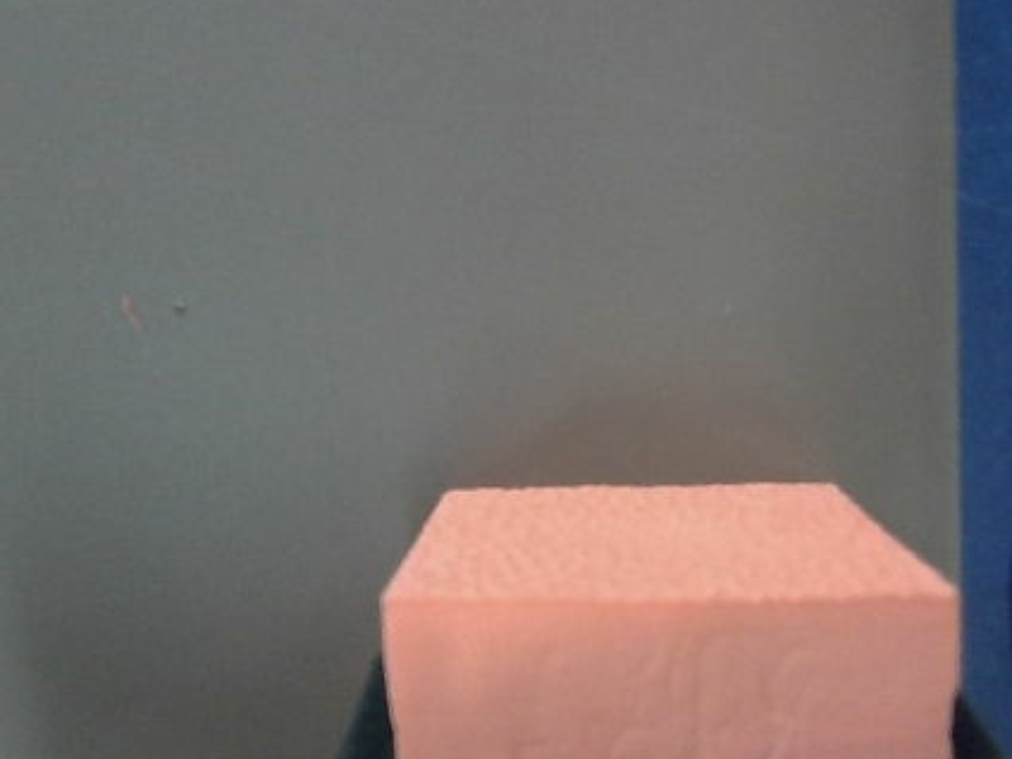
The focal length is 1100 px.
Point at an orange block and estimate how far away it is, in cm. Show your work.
Location: (674, 695)
Endpoints: (397, 750), (948, 750)
Apparent size = 948 - 397 = 551 px
Actual size ≈ 6.0 cm
Distance from the camera = focal length * actual size / apparent size = 1100 * 6.0 / 551 = 12.0 cm
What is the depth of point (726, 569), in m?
0.13
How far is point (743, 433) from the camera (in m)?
0.18
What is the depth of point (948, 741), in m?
0.12
